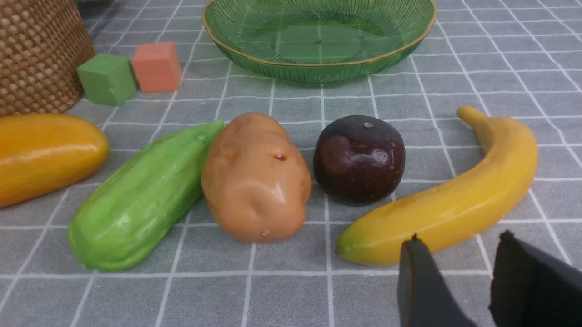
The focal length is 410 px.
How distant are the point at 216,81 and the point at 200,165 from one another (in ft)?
0.570

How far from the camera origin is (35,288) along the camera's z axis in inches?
9.99

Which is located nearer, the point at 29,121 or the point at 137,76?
the point at 29,121

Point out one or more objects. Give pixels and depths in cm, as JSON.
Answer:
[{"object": "banana", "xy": [455, 209], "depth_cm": 24.2}]

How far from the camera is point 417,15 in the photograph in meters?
0.468

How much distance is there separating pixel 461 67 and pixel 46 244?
15.87 inches

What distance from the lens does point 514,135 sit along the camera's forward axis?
28.9cm

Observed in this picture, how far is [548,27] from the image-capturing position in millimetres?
494

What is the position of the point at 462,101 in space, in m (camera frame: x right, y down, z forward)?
(0.151, -0.064, 0.385)

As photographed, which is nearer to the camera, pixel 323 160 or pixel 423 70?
pixel 323 160

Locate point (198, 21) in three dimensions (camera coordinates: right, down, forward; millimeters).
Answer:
(-135, -199, 551)

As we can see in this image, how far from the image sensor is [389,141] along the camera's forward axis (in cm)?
26.9

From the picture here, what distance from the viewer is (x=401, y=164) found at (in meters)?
0.274

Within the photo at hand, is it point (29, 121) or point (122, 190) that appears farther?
point (29, 121)

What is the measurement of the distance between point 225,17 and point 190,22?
3.47 inches

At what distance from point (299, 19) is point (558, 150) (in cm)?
35.0

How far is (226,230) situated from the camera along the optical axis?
0.248 m

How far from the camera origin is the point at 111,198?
0.813 feet
